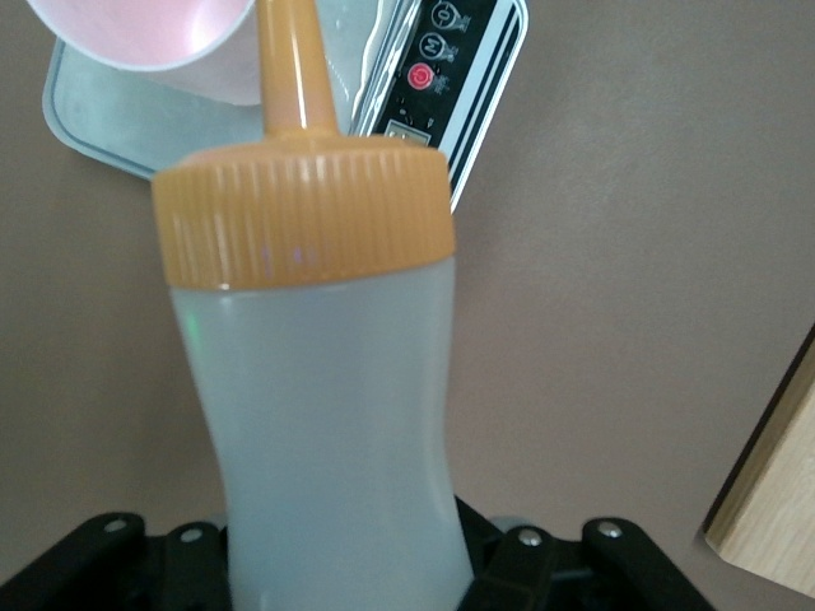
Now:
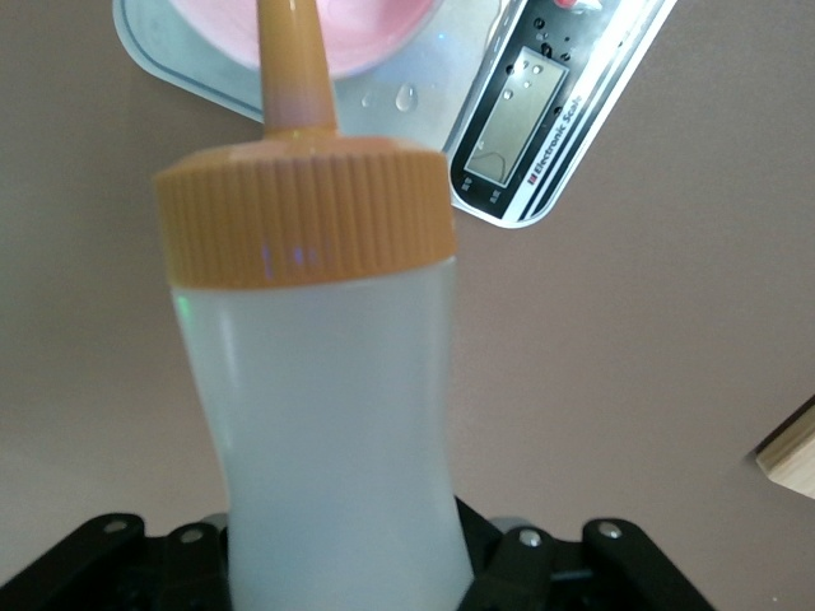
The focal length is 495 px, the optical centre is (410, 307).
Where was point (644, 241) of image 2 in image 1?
[533, 295]
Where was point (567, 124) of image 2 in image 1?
hidden
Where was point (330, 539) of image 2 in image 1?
moved
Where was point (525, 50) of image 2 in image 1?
[392, 122]
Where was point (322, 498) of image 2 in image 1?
moved
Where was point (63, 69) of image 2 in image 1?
[3, 162]
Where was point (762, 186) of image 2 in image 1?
[626, 237]
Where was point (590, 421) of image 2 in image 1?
[518, 504]
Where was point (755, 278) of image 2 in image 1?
[645, 326]
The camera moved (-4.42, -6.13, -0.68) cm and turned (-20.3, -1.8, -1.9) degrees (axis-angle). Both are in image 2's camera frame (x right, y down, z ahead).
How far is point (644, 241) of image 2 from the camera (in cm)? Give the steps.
In image 1: (533, 295)
Lens distortion: small
Without the rotation = (533, 295) rotated by (20.3, 1.8, 1.9) degrees = (563, 114)
Disparity in y = 114 - 241 = -127 px
Pixels from centre = 114 - 307 = -193 px
Depth = (focal length · move down - pixels from centre · move ahead) / disparity = (495 · (-6.13) - (-193) · (-0.68)) / (-127) = (-3034.35 - 131.24) / (-127) = -3165.59 / (-127) = 24.9 cm
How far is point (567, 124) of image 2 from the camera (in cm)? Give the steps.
In image 1: hidden, so can't triangulate
Estimated depth ≈ 21.0 cm
